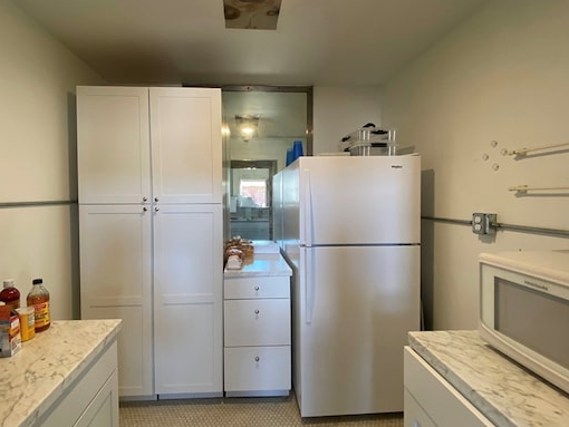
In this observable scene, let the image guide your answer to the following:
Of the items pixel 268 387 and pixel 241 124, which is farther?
pixel 241 124

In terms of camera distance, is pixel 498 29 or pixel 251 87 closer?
pixel 498 29

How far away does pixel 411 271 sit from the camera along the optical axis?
1877 millimetres

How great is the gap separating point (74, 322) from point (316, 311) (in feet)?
4.10

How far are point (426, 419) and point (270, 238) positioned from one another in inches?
76.2

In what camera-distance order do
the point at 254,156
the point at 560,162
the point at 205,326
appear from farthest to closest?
the point at 254,156 → the point at 205,326 → the point at 560,162

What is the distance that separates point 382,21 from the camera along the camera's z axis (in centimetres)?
166

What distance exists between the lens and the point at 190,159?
1836mm

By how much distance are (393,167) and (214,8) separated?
4.35ft

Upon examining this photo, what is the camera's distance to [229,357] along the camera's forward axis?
6.34 ft

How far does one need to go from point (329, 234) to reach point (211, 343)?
1.06 metres

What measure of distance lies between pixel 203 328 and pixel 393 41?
223cm

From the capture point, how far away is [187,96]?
180 cm

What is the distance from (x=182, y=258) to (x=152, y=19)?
4.61ft

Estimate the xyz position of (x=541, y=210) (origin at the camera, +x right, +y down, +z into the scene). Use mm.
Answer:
(1067, -18, 1336)

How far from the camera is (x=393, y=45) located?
1.95 m

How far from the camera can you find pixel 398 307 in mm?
1884

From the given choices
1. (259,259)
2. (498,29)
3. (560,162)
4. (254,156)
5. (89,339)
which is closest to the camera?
(89,339)

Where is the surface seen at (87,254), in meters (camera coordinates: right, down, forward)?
(-1.27, 0.26, 1.76)

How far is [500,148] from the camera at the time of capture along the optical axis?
1.53 metres

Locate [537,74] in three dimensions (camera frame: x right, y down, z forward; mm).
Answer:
(1072, -602, 1339)

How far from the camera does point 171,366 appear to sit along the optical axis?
190 centimetres
